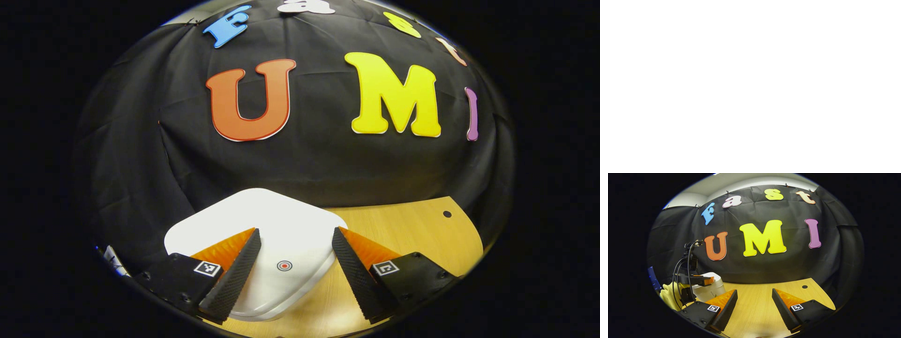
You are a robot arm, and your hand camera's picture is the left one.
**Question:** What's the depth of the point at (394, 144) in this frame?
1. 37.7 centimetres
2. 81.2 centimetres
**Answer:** 1

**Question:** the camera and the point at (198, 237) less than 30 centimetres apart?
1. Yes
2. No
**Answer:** 1

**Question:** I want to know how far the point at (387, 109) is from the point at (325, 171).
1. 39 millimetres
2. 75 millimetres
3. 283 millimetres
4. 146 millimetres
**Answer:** 3

